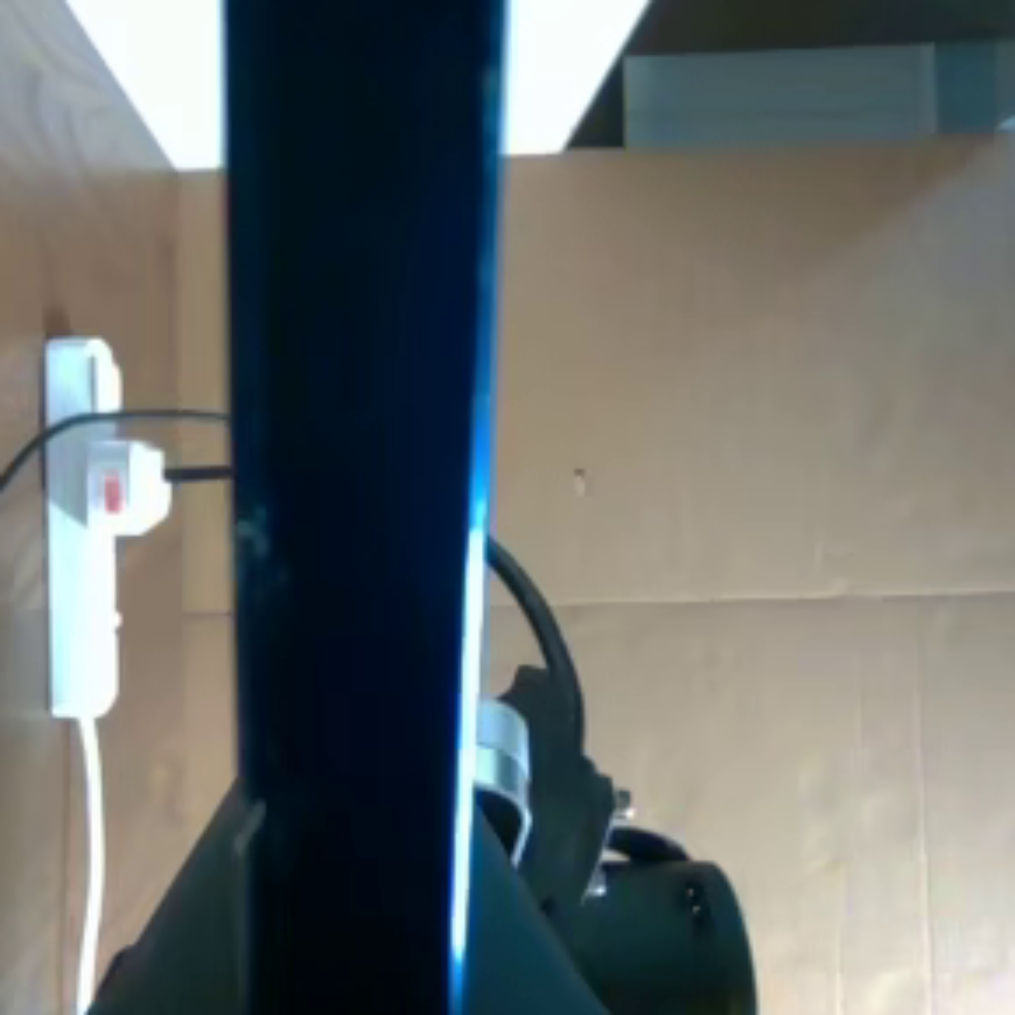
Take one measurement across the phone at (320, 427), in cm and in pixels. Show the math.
Actual span ~ 1.1 cm
Endpoints: (232, 427), (477, 427)
Apparent span = 477 - 232 = 245 px
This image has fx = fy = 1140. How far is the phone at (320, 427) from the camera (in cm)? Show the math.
Depth = focal length * actual span / apparent span = 1140 * 1.1 / 245 = 5.1 cm
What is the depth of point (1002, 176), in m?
0.99
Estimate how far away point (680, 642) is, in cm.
100.1
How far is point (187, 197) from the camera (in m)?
1.07
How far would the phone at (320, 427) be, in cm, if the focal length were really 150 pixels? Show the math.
Depth = focal length * actual span / apparent span = 150 * 1.1 / 245 = 0.7 cm
